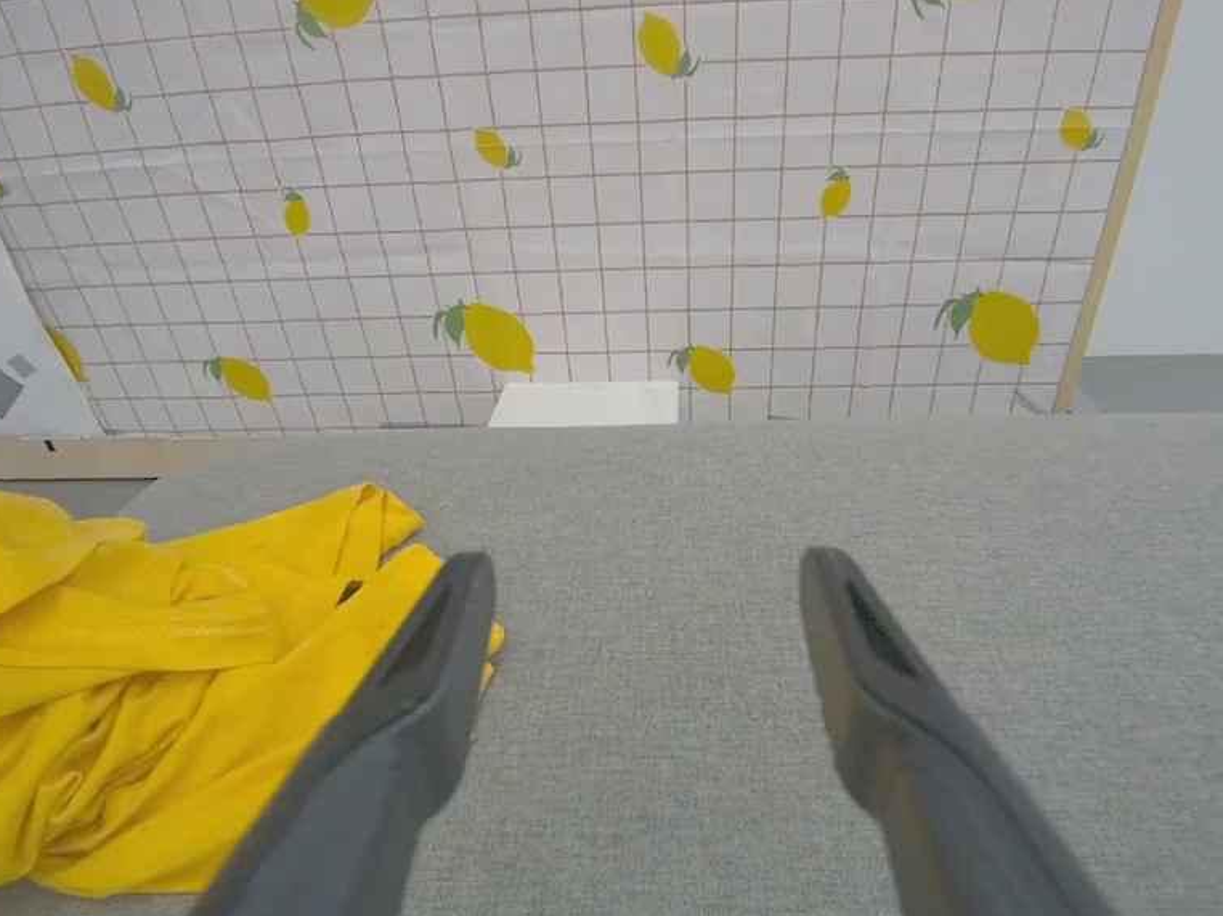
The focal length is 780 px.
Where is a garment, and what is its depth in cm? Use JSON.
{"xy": [31, 706], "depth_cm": 21.7}
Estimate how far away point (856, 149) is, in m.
0.80
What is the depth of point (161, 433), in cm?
105.6
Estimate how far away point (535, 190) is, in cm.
83.8
